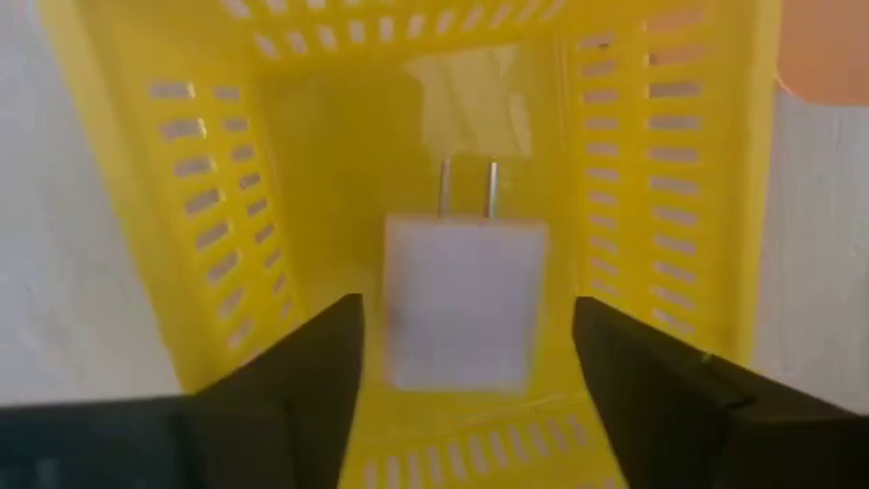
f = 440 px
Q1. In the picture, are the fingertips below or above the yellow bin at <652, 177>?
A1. Below.

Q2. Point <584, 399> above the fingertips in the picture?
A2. No.

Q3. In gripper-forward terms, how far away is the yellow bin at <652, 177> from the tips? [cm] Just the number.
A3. 1.4

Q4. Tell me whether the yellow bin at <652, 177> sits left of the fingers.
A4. No.

